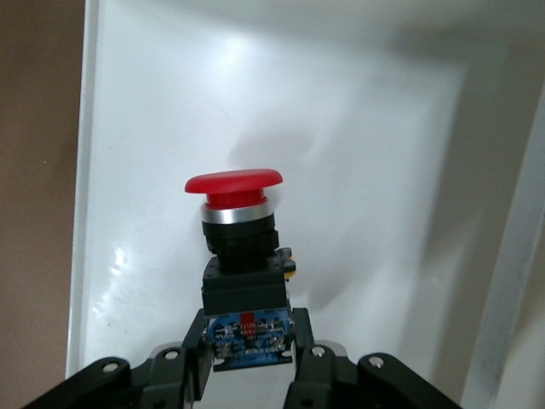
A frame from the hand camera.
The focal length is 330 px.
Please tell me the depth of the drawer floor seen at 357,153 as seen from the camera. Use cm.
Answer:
25.1 cm.
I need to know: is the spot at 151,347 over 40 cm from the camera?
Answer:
No.
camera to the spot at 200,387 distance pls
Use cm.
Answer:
12.6 cm.
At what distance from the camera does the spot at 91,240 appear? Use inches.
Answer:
10.3 in.
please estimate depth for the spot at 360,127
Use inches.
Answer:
9.8 in.
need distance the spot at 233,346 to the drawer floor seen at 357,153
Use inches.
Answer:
6.8 in.
